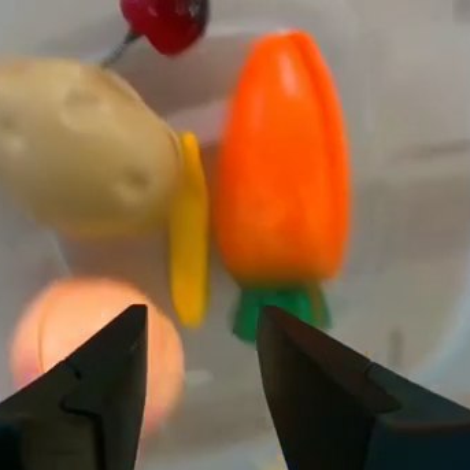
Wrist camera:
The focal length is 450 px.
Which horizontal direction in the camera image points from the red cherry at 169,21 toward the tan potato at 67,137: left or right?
Left
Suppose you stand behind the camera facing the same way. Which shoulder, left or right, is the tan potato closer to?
Left
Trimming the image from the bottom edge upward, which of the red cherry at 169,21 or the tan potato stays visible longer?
The red cherry
